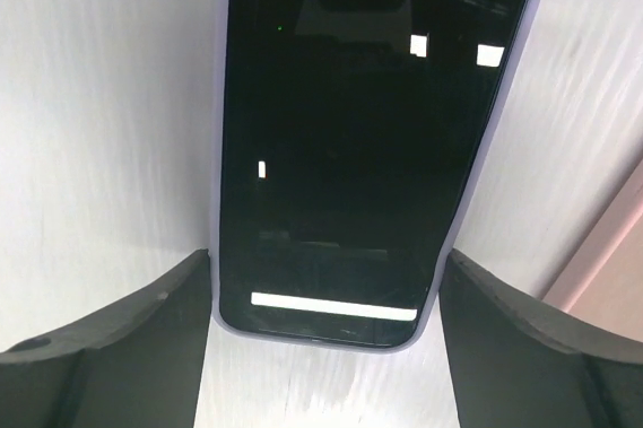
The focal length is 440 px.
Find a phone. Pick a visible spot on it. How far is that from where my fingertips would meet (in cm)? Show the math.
Where the fingertips would meet: at (328, 259), depth ≈ 14.9 cm
Phone: at (370, 42), depth ≈ 11.0 cm
Forward = object depth - fingertip depth = 11.0 - 14.9 = -3.9 cm
Right of the fingertips ≈ 1.1 cm
Down from the fingertips ≈ -5.9 cm
Straight-line distance = √(forward² + right² + down²) = √((-3.9)² + 1.1² + (-5.9)²) = 7.2 cm
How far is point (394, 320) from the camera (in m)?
0.149
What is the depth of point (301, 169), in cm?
12.6
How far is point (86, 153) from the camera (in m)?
0.138
